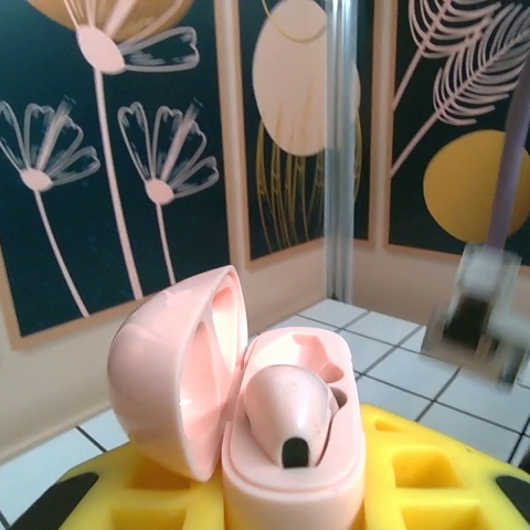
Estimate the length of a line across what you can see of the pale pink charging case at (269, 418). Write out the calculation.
Physical span: about 4.5 cm
Endpoints: (142, 304), (363, 503)
Apparent span = sqrt((363 - 142)^2 + (503 - 304)^2) = 297 px
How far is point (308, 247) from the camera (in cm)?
83.9
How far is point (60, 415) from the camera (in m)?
0.51
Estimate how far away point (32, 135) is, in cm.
44.2
